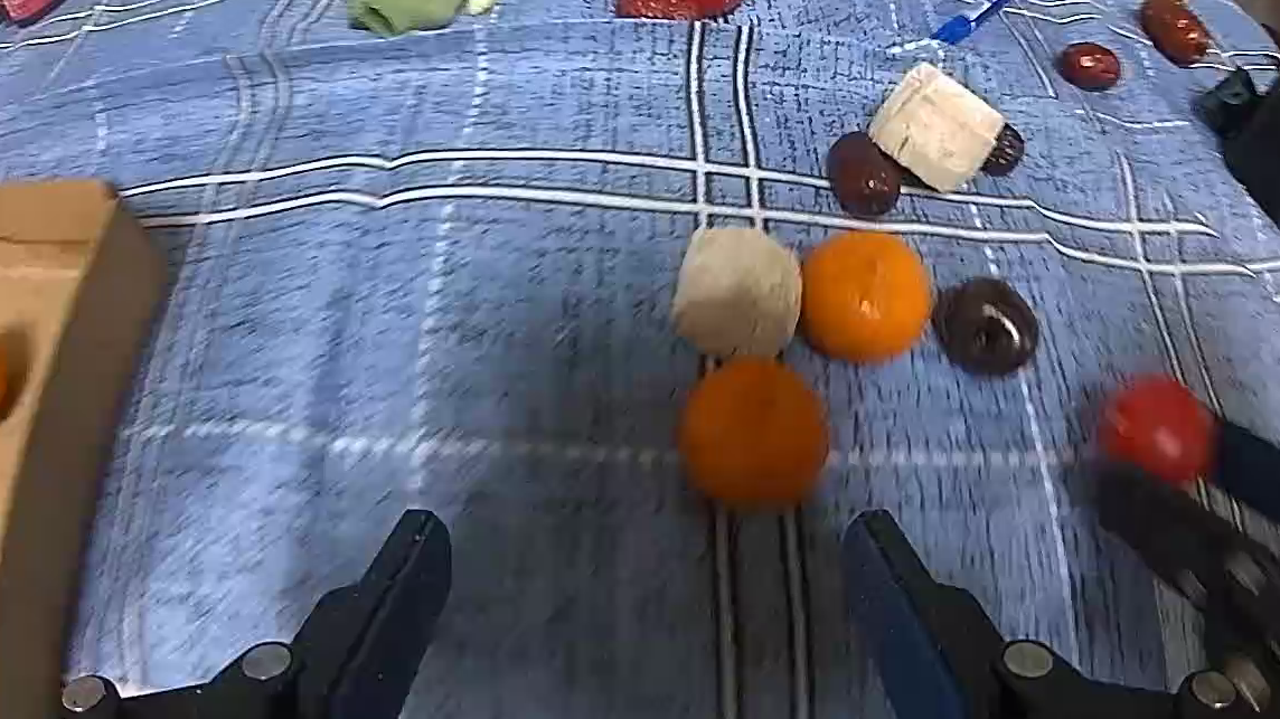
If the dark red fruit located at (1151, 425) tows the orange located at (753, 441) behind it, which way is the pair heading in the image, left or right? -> right
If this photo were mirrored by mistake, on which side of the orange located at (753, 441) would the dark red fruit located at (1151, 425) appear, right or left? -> left
